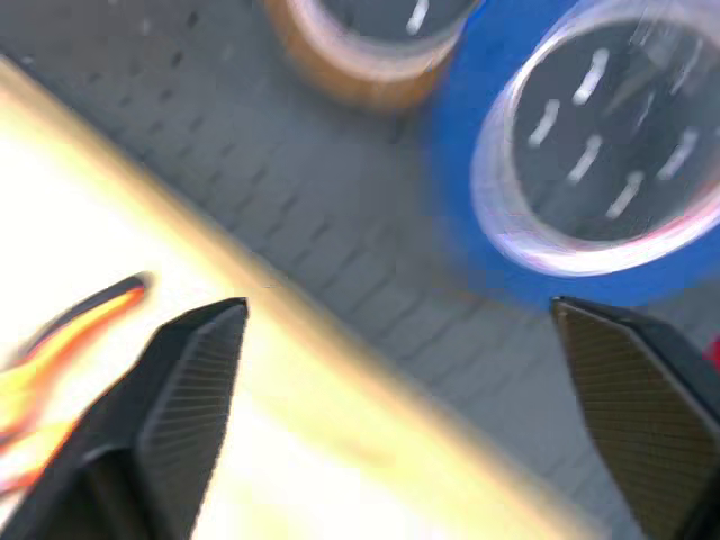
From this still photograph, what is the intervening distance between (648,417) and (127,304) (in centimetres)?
24.3

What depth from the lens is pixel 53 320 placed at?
22.2 centimetres

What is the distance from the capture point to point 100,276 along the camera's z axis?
0.244 metres

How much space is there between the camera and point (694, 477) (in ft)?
0.200

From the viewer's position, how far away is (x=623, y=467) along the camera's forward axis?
0.251 ft

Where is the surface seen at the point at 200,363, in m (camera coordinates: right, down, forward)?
(-0.025, 0.016, 0.073)

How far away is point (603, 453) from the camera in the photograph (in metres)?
0.083

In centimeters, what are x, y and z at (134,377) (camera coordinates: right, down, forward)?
(-3.3, 1.6, 6.7)

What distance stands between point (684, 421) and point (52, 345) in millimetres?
249

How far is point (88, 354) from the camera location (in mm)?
223

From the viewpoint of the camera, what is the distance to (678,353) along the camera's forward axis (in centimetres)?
6.8

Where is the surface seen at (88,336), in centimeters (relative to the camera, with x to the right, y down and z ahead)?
(-13.6, 3.5, 22.6)

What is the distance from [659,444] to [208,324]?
0.075 m

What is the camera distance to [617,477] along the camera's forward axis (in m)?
0.079

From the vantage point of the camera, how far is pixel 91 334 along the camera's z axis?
227 mm
